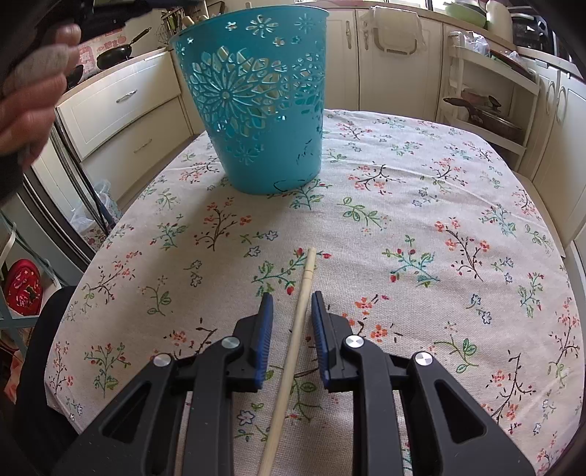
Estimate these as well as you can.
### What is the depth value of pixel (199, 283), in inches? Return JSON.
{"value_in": 5.7}

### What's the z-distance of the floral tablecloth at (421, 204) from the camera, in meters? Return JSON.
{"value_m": 0.170}

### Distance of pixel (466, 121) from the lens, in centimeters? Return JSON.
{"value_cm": 52.8}

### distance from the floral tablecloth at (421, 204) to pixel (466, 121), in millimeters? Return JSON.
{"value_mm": 742}

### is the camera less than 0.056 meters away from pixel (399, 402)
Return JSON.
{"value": false}

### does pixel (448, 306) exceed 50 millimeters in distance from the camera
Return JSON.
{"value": true}

